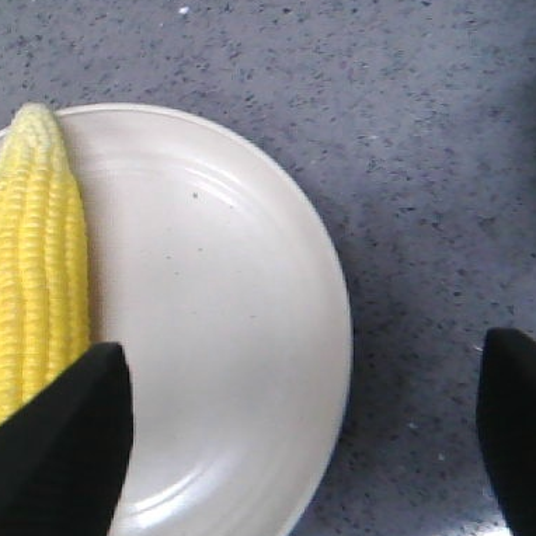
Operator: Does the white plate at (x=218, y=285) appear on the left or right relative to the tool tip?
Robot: The side of the gripper that the white plate at (x=218, y=285) is on is the left.
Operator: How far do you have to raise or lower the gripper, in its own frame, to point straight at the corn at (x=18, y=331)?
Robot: The up/down offset of the corn at (x=18, y=331) from the tool axis, in the gripper's own frame, is 5.4 centimeters down.
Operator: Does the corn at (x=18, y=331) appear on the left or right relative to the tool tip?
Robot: The side of the gripper that the corn at (x=18, y=331) is on is the left.
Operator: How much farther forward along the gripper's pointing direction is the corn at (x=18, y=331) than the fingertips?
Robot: The forward distance from the fingertips along the tool axis to the corn at (x=18, y=331) is 10.6 centimeters.
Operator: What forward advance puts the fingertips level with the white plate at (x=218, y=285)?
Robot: The axial distance from the jaws to the white plate at (x=218, y=285) is 14.8 centimeters.
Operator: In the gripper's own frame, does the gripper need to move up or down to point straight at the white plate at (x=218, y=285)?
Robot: For pointing at the white plate at (x=218, y=285), the required vertical shift in gripper coordinates is down.
